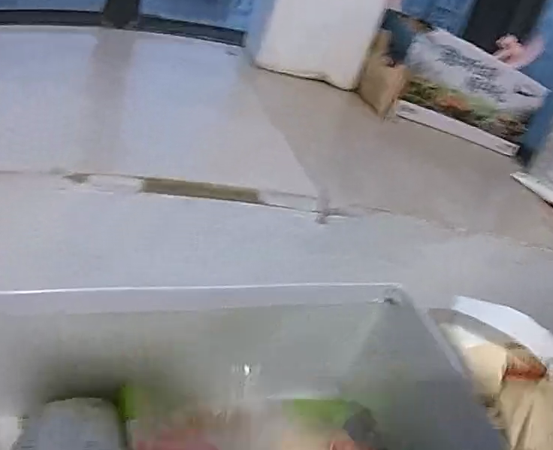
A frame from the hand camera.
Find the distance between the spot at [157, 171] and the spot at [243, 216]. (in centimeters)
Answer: That's roughly 7.2 cm.
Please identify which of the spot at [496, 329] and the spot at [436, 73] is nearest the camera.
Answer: The closer one is the spot at [496, 329].
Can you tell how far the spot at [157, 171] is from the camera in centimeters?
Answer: 32.7 cm, roughly.
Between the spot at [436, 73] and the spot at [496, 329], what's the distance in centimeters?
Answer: Just about 44.7 cm.
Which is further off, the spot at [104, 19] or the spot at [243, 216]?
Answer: The spot at [104, 19] is further away.
